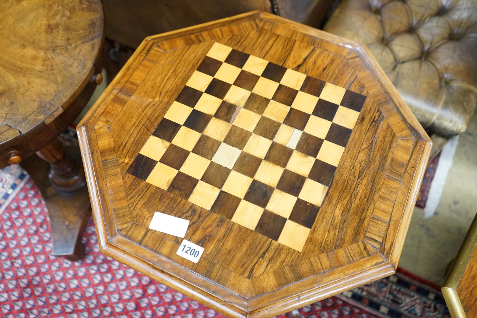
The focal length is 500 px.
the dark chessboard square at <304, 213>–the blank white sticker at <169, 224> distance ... 20.5 cm.
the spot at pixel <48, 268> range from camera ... 113.7 cm.
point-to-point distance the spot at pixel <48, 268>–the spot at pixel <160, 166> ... 50.9 cm.
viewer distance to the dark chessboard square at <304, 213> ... 77.0 cm.
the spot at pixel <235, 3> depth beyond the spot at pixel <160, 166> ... 25.1 cm.
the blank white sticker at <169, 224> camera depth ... 76.1 cm.
